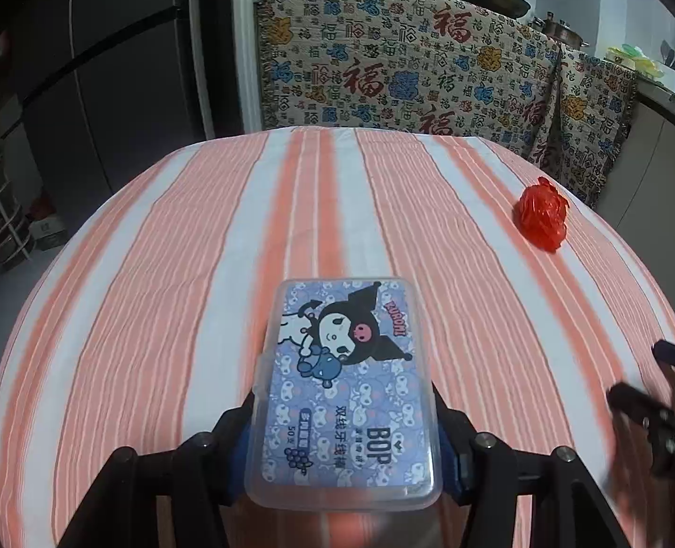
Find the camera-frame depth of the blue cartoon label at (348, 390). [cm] 8.4 cm
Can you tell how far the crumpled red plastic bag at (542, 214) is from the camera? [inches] 7.8 in
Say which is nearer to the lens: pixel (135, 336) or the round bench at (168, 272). pixel (135, 336)
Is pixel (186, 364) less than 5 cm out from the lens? no
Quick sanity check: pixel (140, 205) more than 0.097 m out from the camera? yes
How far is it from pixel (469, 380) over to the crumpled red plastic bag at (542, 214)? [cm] 17.4 cm
